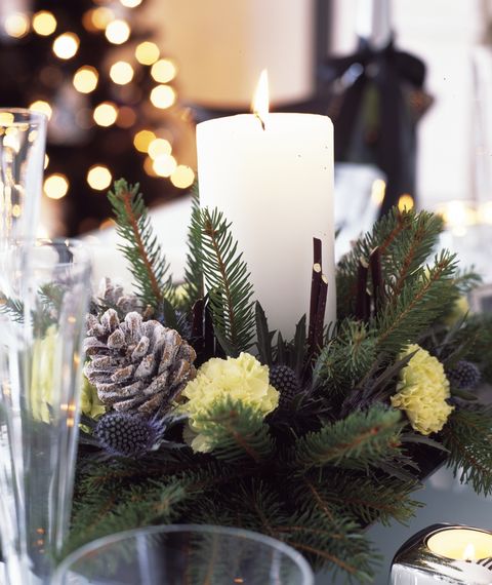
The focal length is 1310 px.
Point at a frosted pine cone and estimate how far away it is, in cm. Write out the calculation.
Location: (136, 362)
Opposite edges: (87, 333), (181, 389)
Span in pixels = sqrt((181 - 87)^2 + (389 - 333)^2) = 109 px
True span ≈ 5.7 cm
Depth = focal length * true span / span in pixels = 1310 * 5.7 / 109 = 68.5 cm
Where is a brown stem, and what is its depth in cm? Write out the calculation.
Location: (140, 244)
Opposite edges: (124, 192), (160, 301)
Span in pixels = sqrt((160 - 124)^2 + (301 - 192)^2) = 115 px
True span ≈ 6.6 cm
Depth = focal length * true span / span in pixels = 1310 * 6.6 / 115 = 75.2 cm
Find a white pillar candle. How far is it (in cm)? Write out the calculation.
Location: (275, 203)
Opposite edges: (252, 115), (291, 335)
Span in pixels = sqrt((291 - 252)^2 + (335 - 115)^2) = 223 px
True span ≈ 12.2 cm
Depth = focal length * true span / span in pixels = 1310 * 12.2 / 223 = 71.7 cm
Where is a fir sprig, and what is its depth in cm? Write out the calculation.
Location: (227, 283)
Opposite edges: (207, 209), (240, 351)
Span in pixels = sqrt((240 - 207)^2 + (351 - 209)^2) = 146 px
True span ≈ 7.8 cm
Depth = focal length * true span / span in pixels = 1310 * 7.8 / 146 = 70.0 cm
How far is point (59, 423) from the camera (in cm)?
57.9
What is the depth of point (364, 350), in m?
0.665
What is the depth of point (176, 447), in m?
0.664
